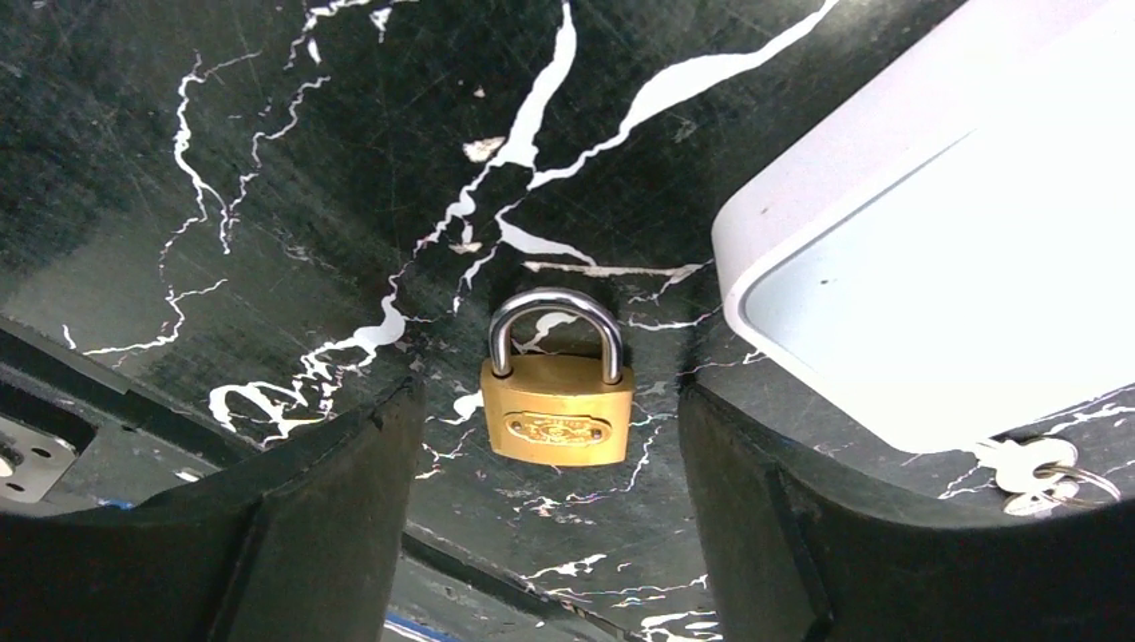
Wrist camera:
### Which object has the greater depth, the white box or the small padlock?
small padlock

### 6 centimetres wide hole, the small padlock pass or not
yep

